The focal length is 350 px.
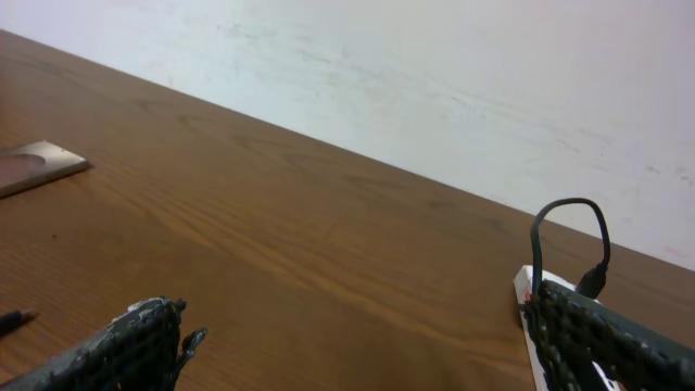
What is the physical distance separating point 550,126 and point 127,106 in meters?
0.681

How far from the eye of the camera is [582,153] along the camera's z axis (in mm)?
538

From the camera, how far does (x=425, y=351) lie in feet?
0.987

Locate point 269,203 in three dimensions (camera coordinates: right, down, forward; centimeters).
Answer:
(-9.3, 1.2, 44.0)

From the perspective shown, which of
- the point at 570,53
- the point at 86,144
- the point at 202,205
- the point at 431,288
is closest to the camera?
the point at 431,288

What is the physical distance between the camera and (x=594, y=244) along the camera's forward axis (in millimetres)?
543

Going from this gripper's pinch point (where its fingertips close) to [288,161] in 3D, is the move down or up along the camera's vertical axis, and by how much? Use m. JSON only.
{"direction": "up", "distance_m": 0.085}

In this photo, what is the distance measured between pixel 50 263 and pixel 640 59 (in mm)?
709

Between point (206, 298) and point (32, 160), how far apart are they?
27.6cm

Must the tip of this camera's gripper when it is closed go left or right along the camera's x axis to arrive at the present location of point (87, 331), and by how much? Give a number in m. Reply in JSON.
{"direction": "left", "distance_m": 0.182}

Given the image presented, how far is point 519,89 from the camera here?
0.527 meters

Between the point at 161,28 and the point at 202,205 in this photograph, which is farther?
the point at 161,28

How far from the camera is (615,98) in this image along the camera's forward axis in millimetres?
496

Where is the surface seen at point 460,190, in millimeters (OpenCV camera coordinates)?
(201, -5, 606)

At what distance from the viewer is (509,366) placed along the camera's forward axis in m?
0.306

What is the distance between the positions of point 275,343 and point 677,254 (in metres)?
0.652

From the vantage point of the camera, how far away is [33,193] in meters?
0.355

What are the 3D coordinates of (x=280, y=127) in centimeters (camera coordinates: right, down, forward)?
(-11.9, -12.4, 66.2)

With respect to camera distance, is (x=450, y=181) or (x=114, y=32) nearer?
(x=450, y=181)

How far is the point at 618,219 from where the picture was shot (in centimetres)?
56.3

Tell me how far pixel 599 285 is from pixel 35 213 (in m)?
0.640

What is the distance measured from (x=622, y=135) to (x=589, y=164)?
5.8cm

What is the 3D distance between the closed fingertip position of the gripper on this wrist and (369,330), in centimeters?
23.0

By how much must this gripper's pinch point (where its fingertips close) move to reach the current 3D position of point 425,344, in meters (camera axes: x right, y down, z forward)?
(0.071, 0.097, 0.212)

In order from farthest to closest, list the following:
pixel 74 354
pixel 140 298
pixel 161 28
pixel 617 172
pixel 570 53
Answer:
pixel 161 28 > pixel 617 172 > pixel 570 53 > pixel 140 298 > pixel 74 354

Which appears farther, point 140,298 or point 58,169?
point 58,169

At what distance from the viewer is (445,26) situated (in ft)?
1.706
